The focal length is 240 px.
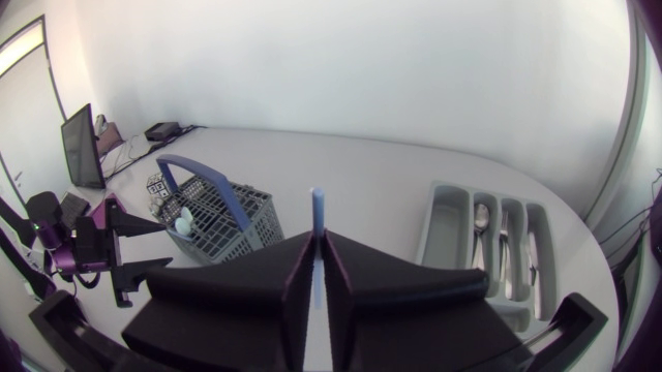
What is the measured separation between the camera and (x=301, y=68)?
26.88 inches

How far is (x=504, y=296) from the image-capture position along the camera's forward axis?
23.2 centimetres

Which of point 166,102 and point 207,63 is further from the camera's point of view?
point 166,102

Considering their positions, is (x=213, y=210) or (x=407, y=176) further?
(x=407, y=176)

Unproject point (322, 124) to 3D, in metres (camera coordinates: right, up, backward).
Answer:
(0.003, 0.167, -0.778)

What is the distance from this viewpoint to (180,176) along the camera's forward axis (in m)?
0.70

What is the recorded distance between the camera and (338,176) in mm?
589

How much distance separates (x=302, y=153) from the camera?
0.70 meters

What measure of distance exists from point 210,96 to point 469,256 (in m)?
1.05

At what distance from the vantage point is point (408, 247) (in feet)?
1.29

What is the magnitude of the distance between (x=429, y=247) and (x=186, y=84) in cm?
113.7

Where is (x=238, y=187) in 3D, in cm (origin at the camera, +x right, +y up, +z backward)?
(-15.0, -2.4, -40.8)

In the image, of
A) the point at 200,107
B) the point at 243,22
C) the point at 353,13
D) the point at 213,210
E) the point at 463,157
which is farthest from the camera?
the point at 200,107

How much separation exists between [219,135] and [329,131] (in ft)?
1.54

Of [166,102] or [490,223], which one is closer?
[490,223]

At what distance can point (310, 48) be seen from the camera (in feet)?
2.06

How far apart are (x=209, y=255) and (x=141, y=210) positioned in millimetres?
502

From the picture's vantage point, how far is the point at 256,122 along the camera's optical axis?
89.3 cm

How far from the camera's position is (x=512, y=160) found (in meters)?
0.55

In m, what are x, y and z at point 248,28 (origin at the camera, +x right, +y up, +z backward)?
(-0.243, 0.488, -0.651)

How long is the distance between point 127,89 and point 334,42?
1571mm

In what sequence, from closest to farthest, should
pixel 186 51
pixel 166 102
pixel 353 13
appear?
pixel 353 13 → pixel 186 51 → pixel 166 102

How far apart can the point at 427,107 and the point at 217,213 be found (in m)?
0.59
